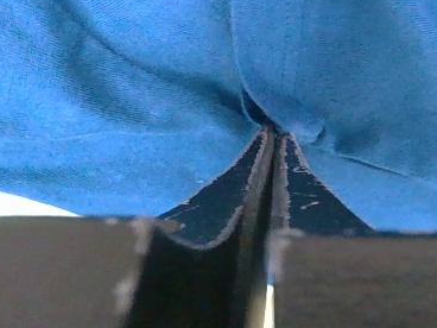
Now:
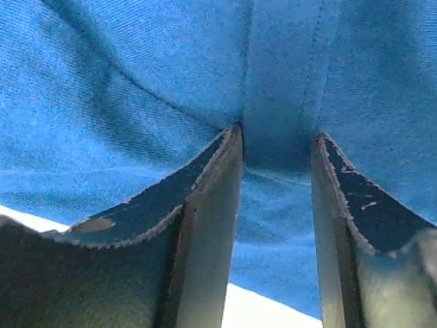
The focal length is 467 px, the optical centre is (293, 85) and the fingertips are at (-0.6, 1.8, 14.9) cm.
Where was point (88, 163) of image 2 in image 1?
[63, 128]
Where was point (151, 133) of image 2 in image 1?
[127, 98]
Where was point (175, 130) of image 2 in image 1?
[151, 94]
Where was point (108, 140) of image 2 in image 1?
[84, 103]
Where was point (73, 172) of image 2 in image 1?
[48, 141]
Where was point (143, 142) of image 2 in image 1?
[119, 106]
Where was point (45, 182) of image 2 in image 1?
[19, 155]
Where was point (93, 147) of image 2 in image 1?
[68, 110]
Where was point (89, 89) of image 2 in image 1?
[63, 50]
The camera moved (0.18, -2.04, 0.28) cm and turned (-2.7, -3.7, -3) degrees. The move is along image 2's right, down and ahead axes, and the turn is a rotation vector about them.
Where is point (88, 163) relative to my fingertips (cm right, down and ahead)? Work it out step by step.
In image 1: (63, 128)
Lens distortion: small
Corrected for the turn = (63, 128) rotated by (2.7, 3.7, 3) degrees = (99, 94)
Disparity in y = 94 − 163 = -69 px
Pixels from centre = 94 − 85 = 9 px
Depth = (focal length × move down − pixels from centre × move ahead) ÷ disparity = (467 × (-2.04) − 9 × 0.28) ÷ (-69) = (-952.68 − 2.52) ÷ (-69) = -955.2 ÷ (-69) = 13.8 cm
Right of the camera = (x − centre x) × depth ÷ focal length = (88 − 293) × 13.8 ÷ 467 = -6.1 cm
Down from the camera = (y − centre y) × depth ÷ focal length = (163 − 85) × 13.8 ÷ 467 = 2.3 cm
Offset = (right, down, depth) − fingertips = (-6.1, 2.3, 13.8) − (-0.6, 1.8, 14.9) = (-5.5, 0.5, -1.1) cm
If I closed now, would that point be between the fingertips? no
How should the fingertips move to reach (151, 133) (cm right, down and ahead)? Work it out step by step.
In image 1: (127, 98)
Lens distortion: small
Corrected for the turn = (127, 98) rotated by (2.7, 3.7, 3) degrees = (160, 68)
Disparity in y = 68 − 133 = -65 px
Pixels from centre = 68 − 85 = -17 px
Depth = (focal length × move down − pixels from centre × move ahead) ÷ disparity = (467 × (-2.04) − (-17) × 0.28) ÷ (-65) = (-952.68 − (-4.76)) ÷ (-65) = -947.92 ÷ (-65) = 14.6 cm
Right of the camera = (x − centre x) × depth ÷ focal length = (151 − 293) × 14.6 ÷ 467 = -4.4 cm
Down from the camera = (y − centre y) × depth ÷ focal length = (133 − 85) × 14.6 ÷ 467 = 1.5 cm
Offset = (right, down, depth) − fingertips = (-4.4, 1.5, 14.6) − (-0.6, 1.8, 14.9) = (-3.8, -0.3, -0.3) cm
If I closed now, would that point be between the fingertips? maybe
